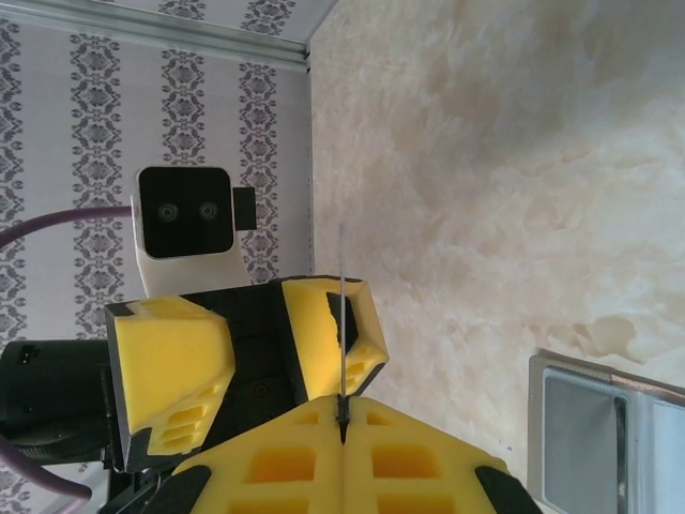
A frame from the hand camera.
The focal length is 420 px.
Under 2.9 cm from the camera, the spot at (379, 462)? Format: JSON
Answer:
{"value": false}
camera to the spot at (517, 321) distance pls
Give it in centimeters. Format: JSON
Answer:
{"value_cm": 32.2}
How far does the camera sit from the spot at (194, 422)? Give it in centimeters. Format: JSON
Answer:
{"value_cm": 13.3}
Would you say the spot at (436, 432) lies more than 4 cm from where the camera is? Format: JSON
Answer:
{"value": true}
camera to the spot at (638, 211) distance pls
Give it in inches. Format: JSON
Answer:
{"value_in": 9.4}
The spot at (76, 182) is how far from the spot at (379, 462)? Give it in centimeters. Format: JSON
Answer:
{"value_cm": 75.9}
